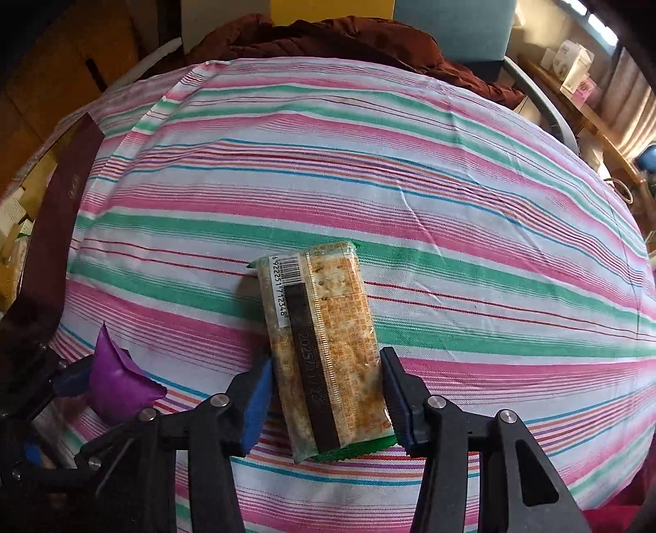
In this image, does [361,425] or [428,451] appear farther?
[361,425]

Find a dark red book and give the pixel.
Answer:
[62, 213]

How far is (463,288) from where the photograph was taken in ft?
0.451

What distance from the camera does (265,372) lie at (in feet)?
0.319

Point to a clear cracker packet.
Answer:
[324,345]

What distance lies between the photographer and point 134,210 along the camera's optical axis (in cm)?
14.9

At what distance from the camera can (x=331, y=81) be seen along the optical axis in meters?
0.206

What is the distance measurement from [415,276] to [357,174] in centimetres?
8.1

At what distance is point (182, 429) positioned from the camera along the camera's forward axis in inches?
2.47

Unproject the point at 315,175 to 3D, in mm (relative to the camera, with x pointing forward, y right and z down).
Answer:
(160, -8, -76)

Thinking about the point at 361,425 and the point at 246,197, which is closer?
the point at 361,425

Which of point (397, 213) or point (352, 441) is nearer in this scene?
point (352, 441)

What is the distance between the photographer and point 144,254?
0.137 m

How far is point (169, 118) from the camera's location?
192 millimetres

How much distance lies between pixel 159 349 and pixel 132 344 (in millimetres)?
23

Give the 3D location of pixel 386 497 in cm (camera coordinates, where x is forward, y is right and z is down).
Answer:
(9.7, 3.1, 11.2)

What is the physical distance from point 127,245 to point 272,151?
0.129 meters

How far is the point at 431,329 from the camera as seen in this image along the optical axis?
0.129m

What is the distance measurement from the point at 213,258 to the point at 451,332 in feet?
0.471
